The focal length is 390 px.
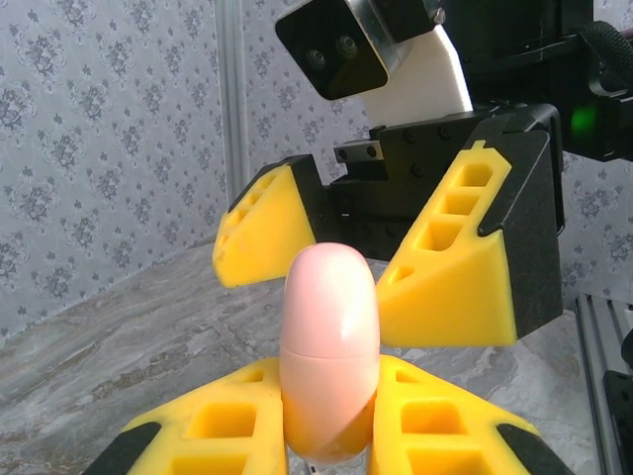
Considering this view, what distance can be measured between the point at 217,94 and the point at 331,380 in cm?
87.6

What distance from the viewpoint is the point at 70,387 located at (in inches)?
17.84

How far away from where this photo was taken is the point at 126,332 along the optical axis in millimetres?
549

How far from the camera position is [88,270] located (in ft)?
2.123

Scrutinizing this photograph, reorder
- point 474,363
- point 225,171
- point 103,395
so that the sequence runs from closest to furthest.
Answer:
1. point 103,395
2. point 474,363
3. point 225,171

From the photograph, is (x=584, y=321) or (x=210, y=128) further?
(x=210, y=128)

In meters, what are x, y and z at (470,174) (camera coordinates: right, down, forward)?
(0.048, -0.019, 0.120)

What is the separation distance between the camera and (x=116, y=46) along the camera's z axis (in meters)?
0.613

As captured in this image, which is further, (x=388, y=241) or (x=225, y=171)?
(x=225, y=171)

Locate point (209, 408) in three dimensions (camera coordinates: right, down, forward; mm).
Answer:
(-19, 31, 69)

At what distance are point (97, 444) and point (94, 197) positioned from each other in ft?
1.293

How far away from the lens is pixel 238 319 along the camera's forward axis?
1.937 feet

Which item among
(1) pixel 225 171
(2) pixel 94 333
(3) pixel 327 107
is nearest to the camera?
(2) pixel 94 333

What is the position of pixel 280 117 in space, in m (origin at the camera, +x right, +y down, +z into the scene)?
(-0.075, -0.266, 0.858)

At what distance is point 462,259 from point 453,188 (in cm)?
2.7

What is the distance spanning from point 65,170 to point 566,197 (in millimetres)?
794

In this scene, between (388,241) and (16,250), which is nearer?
(388,241)

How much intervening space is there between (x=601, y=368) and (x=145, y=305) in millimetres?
655

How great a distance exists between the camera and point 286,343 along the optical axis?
2.90 inches

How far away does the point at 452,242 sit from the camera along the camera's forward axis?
108mm

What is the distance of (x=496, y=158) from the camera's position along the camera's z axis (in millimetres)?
114

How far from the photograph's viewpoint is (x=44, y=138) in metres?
0.542

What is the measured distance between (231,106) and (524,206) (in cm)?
85.7
